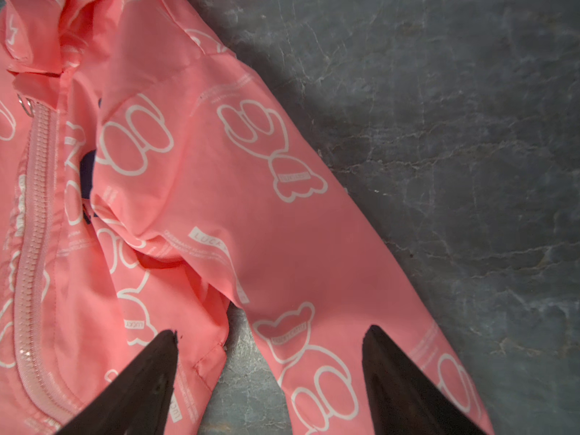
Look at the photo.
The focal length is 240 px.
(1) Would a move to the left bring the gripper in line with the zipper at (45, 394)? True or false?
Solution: true
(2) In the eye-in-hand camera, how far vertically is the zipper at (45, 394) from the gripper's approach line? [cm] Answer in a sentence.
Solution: Move 8.1 cm down.
